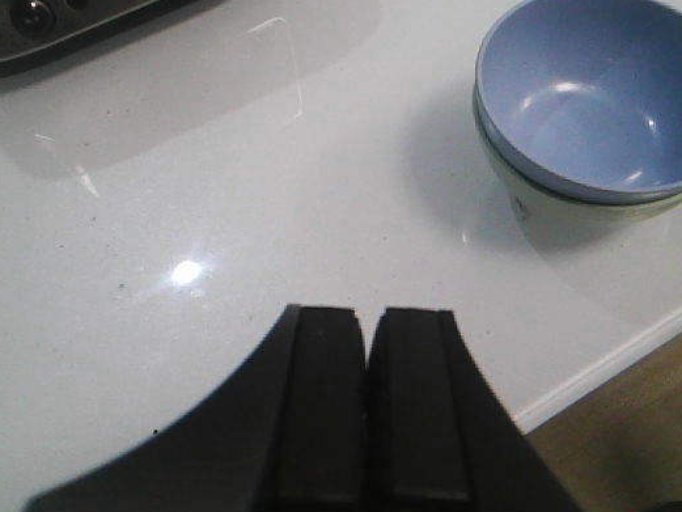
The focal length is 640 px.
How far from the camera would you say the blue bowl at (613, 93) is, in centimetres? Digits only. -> 36.8
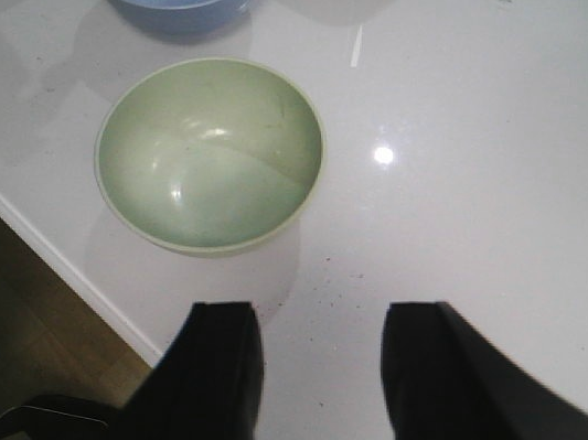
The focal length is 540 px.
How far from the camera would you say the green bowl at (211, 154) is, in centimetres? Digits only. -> 37.1
